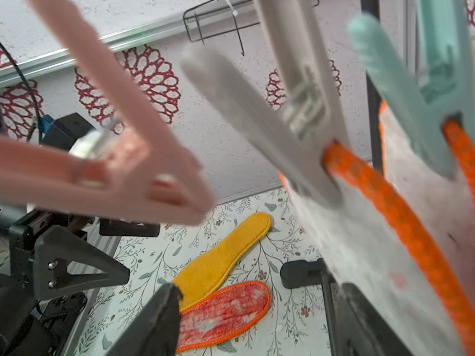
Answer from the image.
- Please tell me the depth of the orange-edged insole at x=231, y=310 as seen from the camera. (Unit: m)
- 0.424 m.
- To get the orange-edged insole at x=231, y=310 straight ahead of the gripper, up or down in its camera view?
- Down.
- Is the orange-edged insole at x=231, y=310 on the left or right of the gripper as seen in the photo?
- Left.
